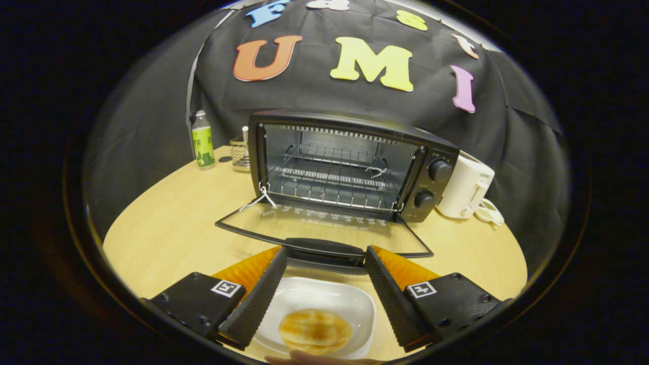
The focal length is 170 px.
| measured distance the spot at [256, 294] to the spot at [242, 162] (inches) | 16.6 |
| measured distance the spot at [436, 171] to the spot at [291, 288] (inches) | 10.5 |
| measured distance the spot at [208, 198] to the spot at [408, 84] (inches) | 31.3 |
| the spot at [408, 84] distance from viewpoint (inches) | 18.8 |
